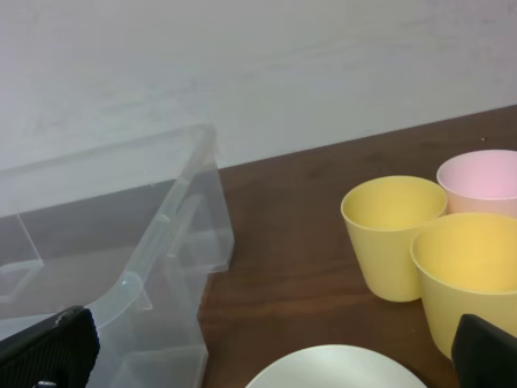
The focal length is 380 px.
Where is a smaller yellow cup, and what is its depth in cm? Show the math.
Position in the image: (394, 202)
Edge pixels: (369, 287), (402, 177)
Size in pixels = sqrt((402 - 369)^2 + (287 - 177)^2) = 115 px
True size ≈ 9.5 cm
Depth = focal length * true size / size in pixels = 380 * 9.5 / 115 = 31.4 cm
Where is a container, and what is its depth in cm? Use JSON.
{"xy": [92, 229], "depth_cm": 45.9}
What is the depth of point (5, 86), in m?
0.569
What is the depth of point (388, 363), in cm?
21.3
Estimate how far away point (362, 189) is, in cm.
30.8
